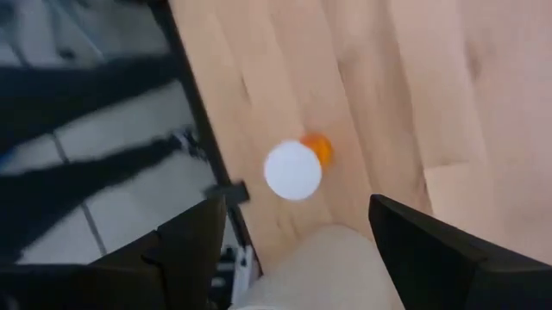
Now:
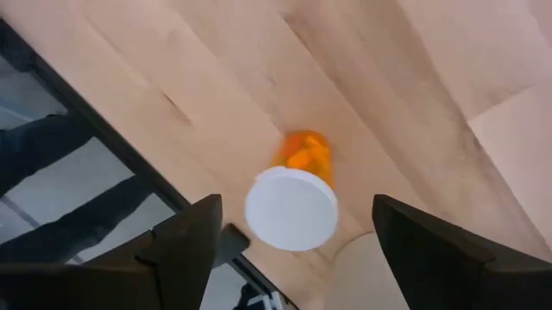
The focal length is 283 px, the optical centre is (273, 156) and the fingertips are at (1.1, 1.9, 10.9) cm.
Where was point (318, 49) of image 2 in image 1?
[349, 88]
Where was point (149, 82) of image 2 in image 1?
[236, 64]
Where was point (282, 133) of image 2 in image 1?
[304, 129]
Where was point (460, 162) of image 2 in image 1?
[409, 197]
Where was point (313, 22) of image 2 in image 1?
[354, 76]
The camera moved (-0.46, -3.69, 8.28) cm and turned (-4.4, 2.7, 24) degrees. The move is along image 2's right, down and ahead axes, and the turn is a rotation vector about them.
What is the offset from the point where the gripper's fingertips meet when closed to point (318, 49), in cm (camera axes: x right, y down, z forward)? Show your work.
Match in image 1: (349, 88)
Lens distortion: small
Without the rotation = (349, 88) rotated by (4.4, -2.7, -24) degrees = (298, 43)
Disparity in x = 298 - 318 = -20 px
Pixels from centre = 298 - 273 = 25 px
Depth = (focal length * move right - pixels from centre * move ahead) / disparity = (283 * (-0.46) - 25 * 8.28) / (-20) = (-130.18 - 207) / (-20) = -337.18 / (-20) = 16.9 cm
Right of the camera = (x - centre x) * depth / focal length = (318 - 273) * 16.9 / 283 = 2.7 cm
Down from the camera = (y - centre y) * depth / focal length = (49 - 156) * 16.9 / 283 = -6.4 cm
Offset = (right, down, depth) - fingertips = (2.7, -6.4, 16.9) - (1.1, 1.9, 10.9) = (1.6, -8.3, 6.0) cm
Between the fingers? no
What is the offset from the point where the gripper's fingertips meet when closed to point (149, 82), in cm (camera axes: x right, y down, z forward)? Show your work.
Match in image 1: (236, 64)
Lens distortion: small
Without the rotation = (236, 64) rotated by (4.4, -2.7, -24) degrees = (181, 66)
Disparity in x = 181 - 149 = 32 px
Pixels from centre = 181 - 273 = -92 px
Depth = (focal length * move right - pixels from centre * move ahead) / disparity = (283 * (-0.46) - (-92) * 8.28) / 32 = (-130.18 - (-761.76)) / 32 = 631.58 / 32 = 19.7 cm
Right of the camera = (x - centre x) * depth / focal length = (149 - 273) * 19.7 / 283 = -8.6 cm
Down from the camera = (y - centre y) * depth / focal length = (82 - 156) * 19.7 / 283 = -5.2 cm
Offset = (right, down, depth) - fingertips = (-8.6, -5.2, 19.7) - (1.1, 1.9, 10.9) = (-9.7, -7.1, 8.8) cm
Between the fingers? no
